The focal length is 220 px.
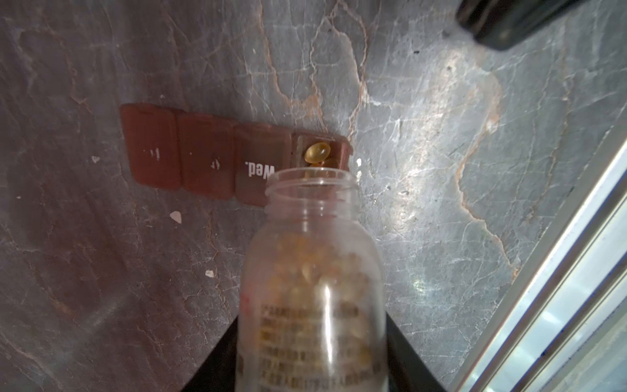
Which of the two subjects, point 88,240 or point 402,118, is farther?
point 88,240

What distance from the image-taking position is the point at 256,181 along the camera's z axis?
113 millimetres

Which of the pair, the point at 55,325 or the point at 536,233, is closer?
the point at 536,233

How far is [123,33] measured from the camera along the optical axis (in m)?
0.115

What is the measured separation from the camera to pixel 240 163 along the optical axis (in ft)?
0.362

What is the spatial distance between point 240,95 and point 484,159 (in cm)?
13.7

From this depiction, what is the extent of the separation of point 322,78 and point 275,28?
0.031 m

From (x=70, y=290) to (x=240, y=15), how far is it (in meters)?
0.257

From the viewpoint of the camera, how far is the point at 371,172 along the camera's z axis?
0.129 m

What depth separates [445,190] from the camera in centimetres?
12.8

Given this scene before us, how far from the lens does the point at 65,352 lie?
23.4 centimetres

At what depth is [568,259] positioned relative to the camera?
0.448 feet

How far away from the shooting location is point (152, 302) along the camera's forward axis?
0.623ft

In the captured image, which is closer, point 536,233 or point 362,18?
point 362,18

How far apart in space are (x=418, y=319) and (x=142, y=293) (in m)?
0.226

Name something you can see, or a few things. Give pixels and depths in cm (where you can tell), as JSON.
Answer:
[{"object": "long brown box", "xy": [206, 159], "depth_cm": 11.1}, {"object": "metal rail", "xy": [559, 271], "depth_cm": 14.0}, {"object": "clear bottle", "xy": [311, 271]}]

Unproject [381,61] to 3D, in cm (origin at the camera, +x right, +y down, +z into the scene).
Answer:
(3.4, -6.1, 10.8)

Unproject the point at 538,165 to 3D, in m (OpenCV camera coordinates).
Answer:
(0.122, -0.015, 0.118)
